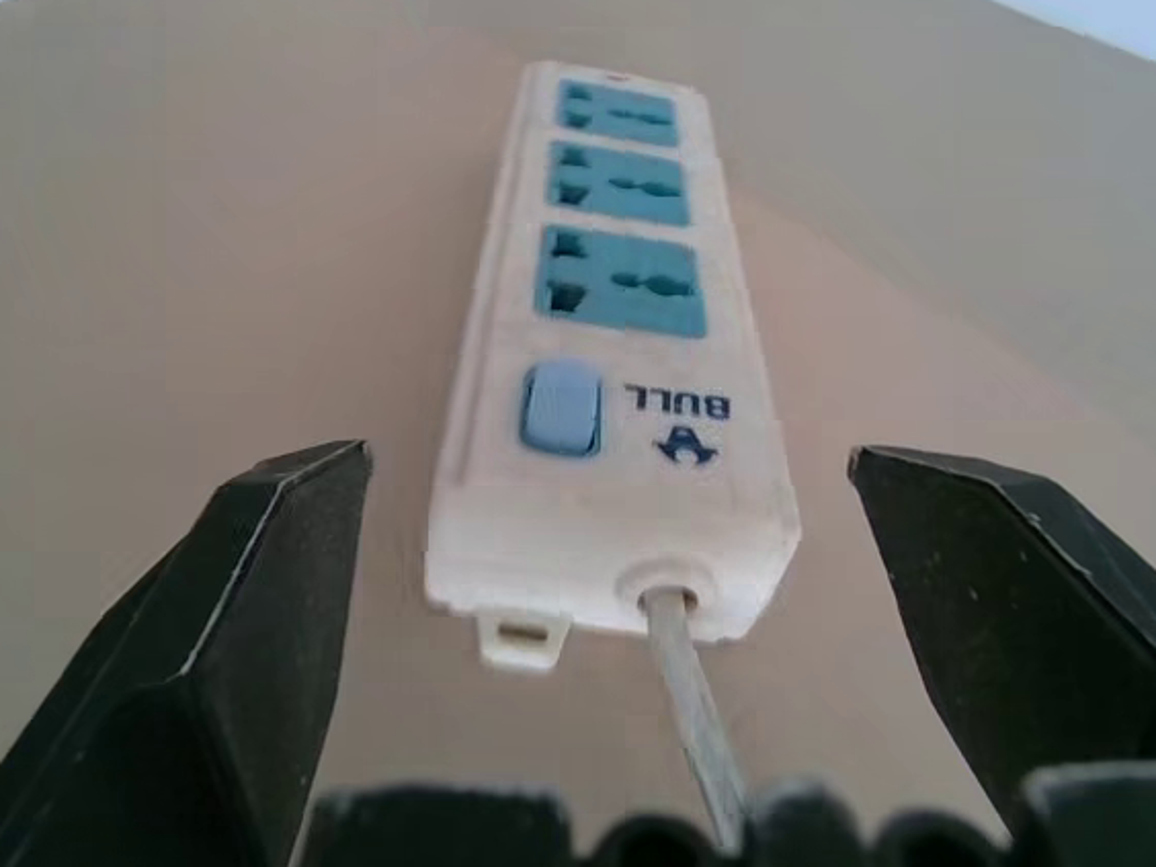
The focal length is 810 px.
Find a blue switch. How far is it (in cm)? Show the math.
Pixel: (562, 388)
Endpoints: (523, 407), (601, 407)
Size in pixels = 601 - 523 = 78 px
Actual size ≈ 1.3 cm
Depth = focal length · actual size / size in pixels = 810 · 1.3 / 78 = 13.5 cm
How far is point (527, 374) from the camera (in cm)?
13.8
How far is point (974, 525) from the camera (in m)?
0.078
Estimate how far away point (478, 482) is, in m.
0.122
